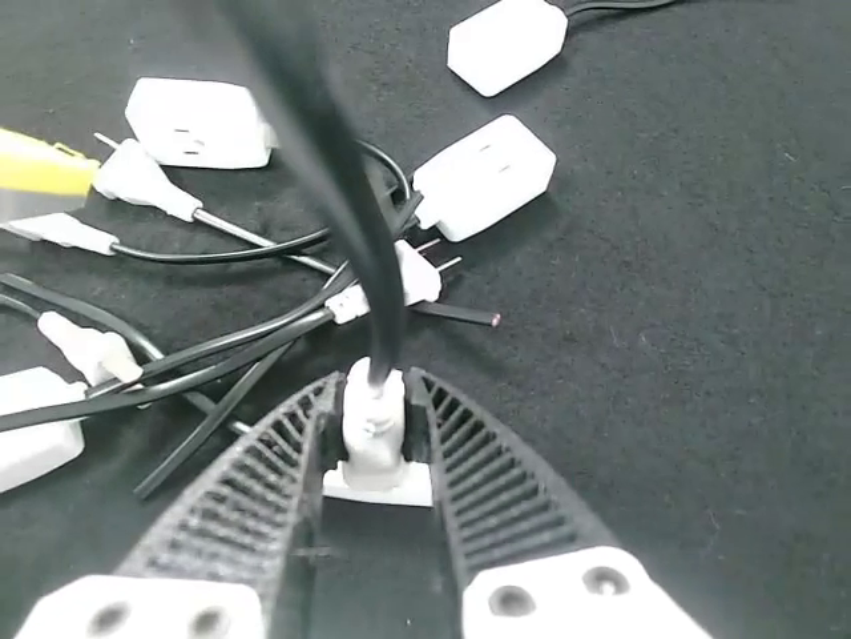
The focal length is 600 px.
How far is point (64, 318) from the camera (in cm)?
21.2
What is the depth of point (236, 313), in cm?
21.7
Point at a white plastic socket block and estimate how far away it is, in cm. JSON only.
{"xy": [190, 123], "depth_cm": 22.6}
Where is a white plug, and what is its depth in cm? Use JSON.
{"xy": [500, 167], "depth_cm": 22.2}
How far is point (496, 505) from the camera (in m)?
0.091
